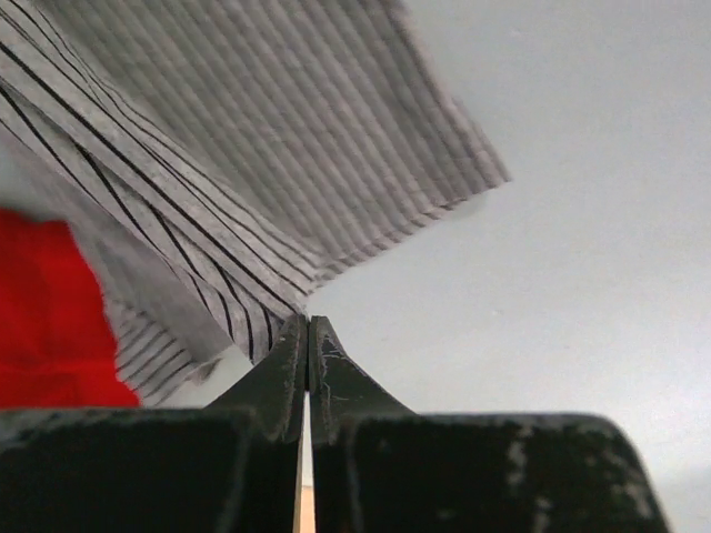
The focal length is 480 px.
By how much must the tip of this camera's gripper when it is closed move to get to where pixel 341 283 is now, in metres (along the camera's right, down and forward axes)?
(0.007, -0.011, 0.079)

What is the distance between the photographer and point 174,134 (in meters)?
0.20

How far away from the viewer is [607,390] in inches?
9.34

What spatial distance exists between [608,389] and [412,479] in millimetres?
240

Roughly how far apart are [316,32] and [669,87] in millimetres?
129

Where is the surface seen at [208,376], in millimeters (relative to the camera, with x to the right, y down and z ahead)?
(-80, 60, 253)

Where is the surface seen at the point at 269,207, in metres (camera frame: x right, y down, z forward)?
(-0.039, -0.027, 0.212)

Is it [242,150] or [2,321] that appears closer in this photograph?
[242,150]

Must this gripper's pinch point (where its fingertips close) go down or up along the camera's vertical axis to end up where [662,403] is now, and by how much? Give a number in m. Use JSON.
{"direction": "down", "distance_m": 0.046}

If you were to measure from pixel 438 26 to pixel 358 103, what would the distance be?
40 mm

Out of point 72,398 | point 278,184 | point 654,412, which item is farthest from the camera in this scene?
point 72,398

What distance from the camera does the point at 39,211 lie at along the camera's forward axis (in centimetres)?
22.7

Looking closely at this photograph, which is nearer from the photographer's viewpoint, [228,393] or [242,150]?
[228,393]

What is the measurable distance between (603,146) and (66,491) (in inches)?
8.07

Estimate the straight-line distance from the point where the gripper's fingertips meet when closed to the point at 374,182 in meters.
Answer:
0.08

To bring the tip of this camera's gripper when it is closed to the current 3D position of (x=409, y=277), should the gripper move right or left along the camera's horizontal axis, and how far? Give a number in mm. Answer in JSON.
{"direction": "right", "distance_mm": 38}

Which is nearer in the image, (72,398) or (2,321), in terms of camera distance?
(2,321)

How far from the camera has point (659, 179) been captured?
0.19 m

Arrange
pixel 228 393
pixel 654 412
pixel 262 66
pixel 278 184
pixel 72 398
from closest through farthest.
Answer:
pixel 228 393, pixel 262 66, pixel 278 184, pixel 654 412, pixel 72 398

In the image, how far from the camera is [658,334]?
0.729 ft

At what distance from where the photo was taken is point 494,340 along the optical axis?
23.2 cm

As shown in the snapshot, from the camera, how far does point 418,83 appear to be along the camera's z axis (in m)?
0.18

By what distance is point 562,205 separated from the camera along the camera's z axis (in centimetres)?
20.1

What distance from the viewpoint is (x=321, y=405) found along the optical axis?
81 millimetres

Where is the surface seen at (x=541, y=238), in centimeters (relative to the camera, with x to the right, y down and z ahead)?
(7.8, -1.2, 20.8)

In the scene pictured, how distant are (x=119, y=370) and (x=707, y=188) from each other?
27.0cm

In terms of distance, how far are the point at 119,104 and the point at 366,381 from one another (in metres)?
0.16
